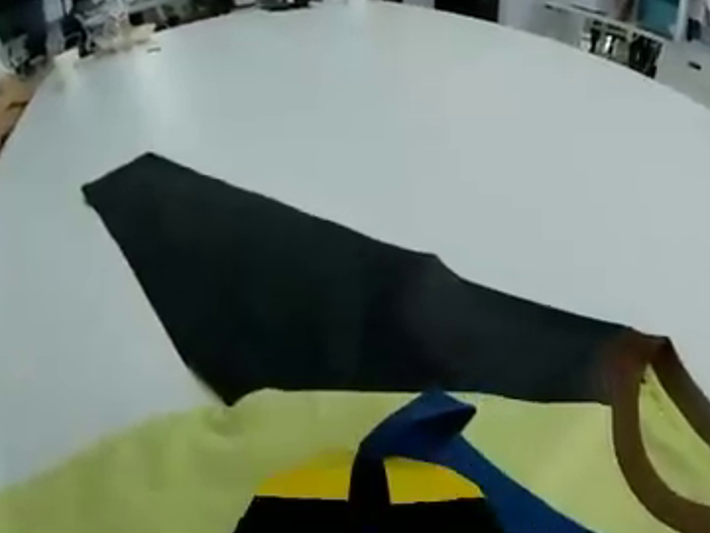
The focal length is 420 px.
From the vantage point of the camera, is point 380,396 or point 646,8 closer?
point 380,396

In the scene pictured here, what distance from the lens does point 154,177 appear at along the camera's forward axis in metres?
0.35

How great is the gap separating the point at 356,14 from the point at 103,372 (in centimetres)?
111.5

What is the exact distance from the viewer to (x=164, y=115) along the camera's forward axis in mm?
491

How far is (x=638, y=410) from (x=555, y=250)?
0.13 metres

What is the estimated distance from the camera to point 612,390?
0.572 ft

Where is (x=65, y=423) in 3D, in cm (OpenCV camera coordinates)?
(-15.9, 8.5, 17.6)

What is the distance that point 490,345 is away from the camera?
205 mm

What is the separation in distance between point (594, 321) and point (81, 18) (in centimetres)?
625.6

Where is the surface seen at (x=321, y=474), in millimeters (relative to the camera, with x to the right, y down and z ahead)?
(-8, 51, 92)

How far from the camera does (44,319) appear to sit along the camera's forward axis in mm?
232

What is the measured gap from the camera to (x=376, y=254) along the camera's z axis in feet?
0.85

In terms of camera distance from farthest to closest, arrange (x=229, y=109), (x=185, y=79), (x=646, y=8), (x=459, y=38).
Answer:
(x=646, y=8), (x=459, y=38), (x=185, y=79), (x=229, y=109)

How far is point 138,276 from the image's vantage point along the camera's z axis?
0.851 feet

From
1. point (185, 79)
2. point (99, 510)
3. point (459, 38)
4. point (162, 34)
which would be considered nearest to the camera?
point (99, 510)

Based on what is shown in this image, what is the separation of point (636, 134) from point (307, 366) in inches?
19.18

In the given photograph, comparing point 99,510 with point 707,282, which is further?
point 707,282

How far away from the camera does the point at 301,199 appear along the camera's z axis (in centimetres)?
31.5

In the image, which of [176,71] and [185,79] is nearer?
[185,79]

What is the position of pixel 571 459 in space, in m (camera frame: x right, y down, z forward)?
(0.096, 0.086, 0.154)

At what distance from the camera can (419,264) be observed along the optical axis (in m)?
0.25

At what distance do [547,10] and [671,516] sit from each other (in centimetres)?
299.0

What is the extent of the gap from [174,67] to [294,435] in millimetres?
768
